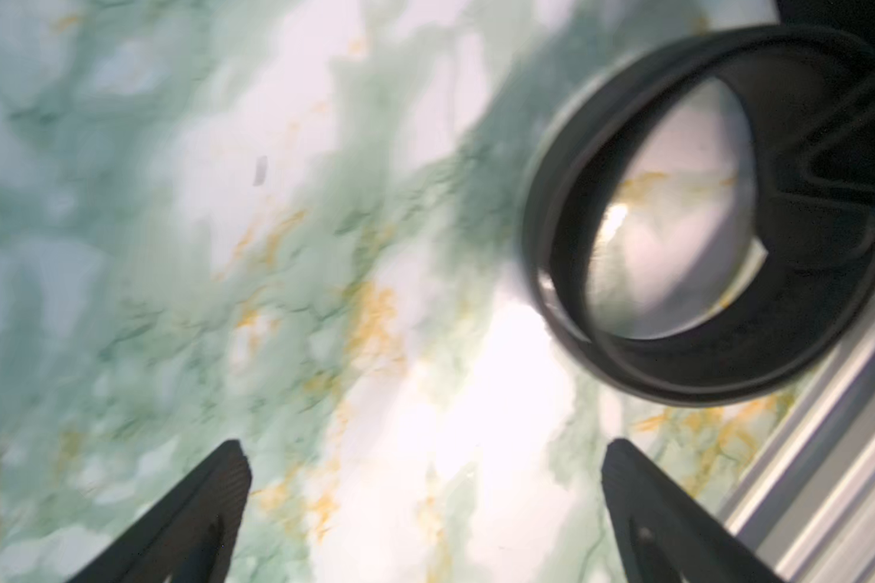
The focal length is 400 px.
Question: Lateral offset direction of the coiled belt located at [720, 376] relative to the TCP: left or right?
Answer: Right.

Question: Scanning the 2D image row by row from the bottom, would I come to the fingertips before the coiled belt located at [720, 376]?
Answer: Yes.

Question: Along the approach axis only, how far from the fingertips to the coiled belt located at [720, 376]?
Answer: Roughly 5cm.

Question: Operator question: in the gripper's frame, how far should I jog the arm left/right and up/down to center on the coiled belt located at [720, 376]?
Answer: Right 11cm, down 2cm.

